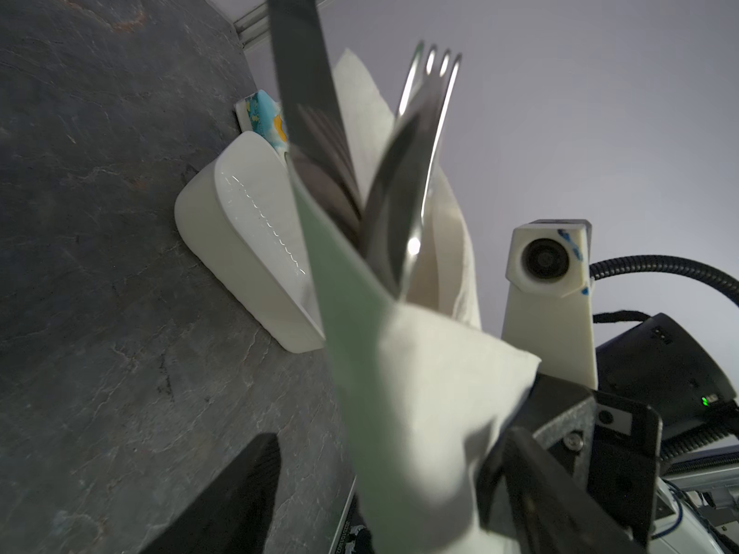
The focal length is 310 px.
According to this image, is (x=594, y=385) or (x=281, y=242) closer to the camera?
(x=594, y=385)

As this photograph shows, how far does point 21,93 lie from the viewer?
0.217 metres

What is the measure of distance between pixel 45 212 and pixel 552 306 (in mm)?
311

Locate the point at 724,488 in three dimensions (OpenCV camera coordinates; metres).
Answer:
(0.624, 0.348, 0.520)

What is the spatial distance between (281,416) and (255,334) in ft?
0.293

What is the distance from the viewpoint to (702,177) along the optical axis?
0.500 m

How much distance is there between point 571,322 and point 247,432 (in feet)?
0.937

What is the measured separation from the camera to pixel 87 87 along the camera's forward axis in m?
0.261

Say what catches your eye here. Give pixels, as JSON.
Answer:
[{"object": "fork", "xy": [435, 96]}]

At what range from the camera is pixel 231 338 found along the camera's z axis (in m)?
0.319

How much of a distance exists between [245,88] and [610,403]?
1.971 feet

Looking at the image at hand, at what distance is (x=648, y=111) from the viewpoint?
0.500 metres

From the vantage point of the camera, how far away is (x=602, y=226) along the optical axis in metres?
0.544

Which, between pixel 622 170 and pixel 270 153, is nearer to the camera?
pixel 270 153

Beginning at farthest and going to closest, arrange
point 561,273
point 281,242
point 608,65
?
point 608,65
point 281,242
point 561,273

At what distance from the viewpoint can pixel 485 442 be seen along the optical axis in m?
0.088

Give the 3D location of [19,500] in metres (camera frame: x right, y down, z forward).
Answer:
(-0.170, 0.102, 0.162)

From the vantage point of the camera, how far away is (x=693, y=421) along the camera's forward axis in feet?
0.558
